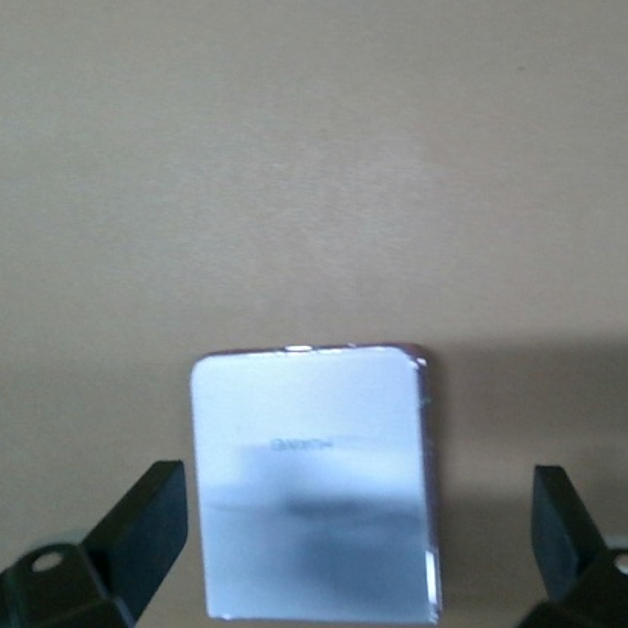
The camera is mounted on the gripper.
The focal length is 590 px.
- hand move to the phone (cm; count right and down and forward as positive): [-1.6, -0.3, 1.5]
